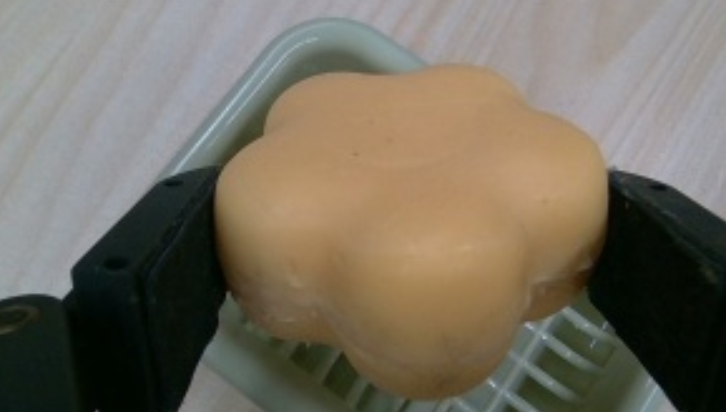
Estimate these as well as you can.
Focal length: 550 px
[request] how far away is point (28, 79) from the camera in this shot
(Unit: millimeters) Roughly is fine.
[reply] Roughly 159 mm
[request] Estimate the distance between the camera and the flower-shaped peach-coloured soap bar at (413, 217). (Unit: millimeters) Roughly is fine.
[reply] Roughly 74 mm
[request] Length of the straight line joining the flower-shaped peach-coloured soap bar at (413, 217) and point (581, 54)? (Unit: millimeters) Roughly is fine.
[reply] Roughly 123 mm
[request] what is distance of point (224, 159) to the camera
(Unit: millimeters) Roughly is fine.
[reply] Roughly 129 mm
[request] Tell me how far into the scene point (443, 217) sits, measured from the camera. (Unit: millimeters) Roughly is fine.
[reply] Roughly 74 mm
